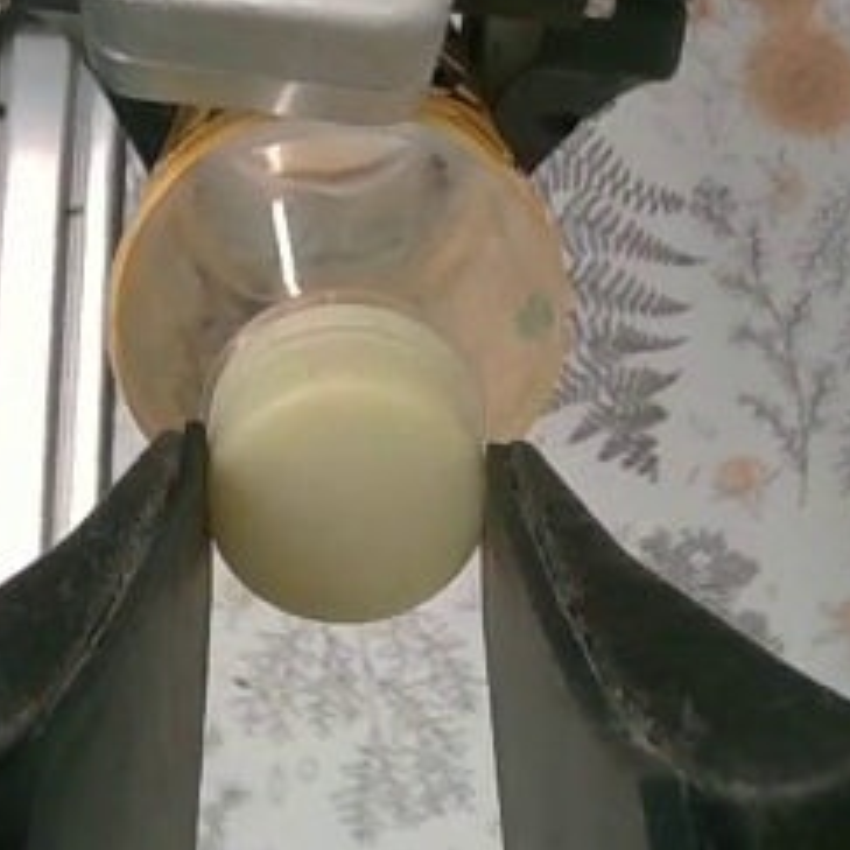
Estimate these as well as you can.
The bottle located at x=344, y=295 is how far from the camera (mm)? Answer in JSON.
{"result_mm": 157}
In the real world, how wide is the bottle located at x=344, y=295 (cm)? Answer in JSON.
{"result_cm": 5.9}
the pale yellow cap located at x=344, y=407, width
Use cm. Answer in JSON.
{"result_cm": 2.8}
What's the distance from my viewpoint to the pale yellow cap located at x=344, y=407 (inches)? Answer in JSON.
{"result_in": 5.3}
